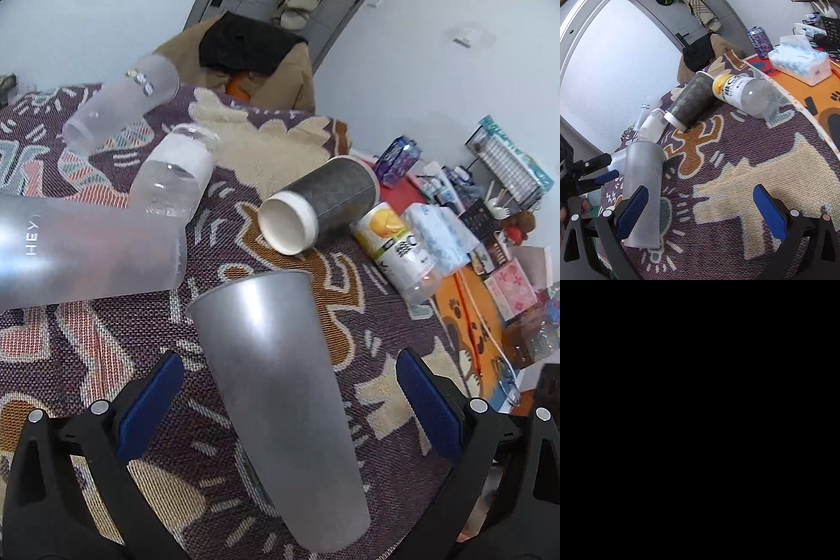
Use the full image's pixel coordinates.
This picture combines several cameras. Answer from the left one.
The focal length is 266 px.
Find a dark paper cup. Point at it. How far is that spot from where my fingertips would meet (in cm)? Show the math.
Where the fingertips would meet: at (288, 346), depth ≈ 13.1 cm
Dark paper cup: at (323, 203), depth ≈ 24.6 cm
Forward = object depth − fingertip depth = 24.6 − 13.1 = 11.5 cm
Right of the fingertips ≈ 3.4 cm
Down from the fingertips ≈ -10.5 cm
Distance = √(forward² + right² + down²) = √(11.5² + 3.4² + (-10.5)²) = 15.9 cm
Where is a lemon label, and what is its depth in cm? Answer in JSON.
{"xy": [397, 246], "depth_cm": 30.0}
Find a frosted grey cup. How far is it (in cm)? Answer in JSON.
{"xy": [276, 398], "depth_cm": 12.4}
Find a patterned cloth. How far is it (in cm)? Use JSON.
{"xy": [73, 346], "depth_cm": 13.9}
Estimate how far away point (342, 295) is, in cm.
28.6
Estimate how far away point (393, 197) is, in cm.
51.6
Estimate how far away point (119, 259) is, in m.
0.146
